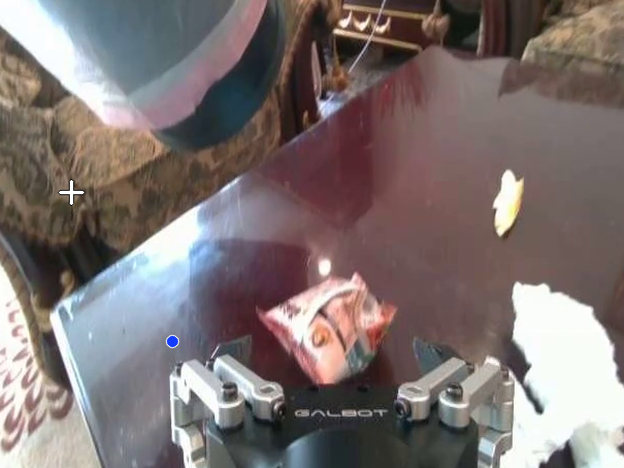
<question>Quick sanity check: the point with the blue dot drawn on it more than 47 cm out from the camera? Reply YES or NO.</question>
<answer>NO</answer>
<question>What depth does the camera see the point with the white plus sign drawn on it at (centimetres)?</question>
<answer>74.2 cm</answer>
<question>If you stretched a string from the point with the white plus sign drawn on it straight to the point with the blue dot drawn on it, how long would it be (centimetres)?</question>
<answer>58.2 cm</answer>
